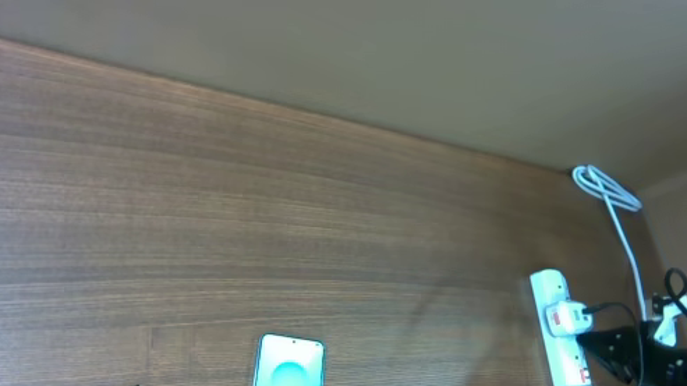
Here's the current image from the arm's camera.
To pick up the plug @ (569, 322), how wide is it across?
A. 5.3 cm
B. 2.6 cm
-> A
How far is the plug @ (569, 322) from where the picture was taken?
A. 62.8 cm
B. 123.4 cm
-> A
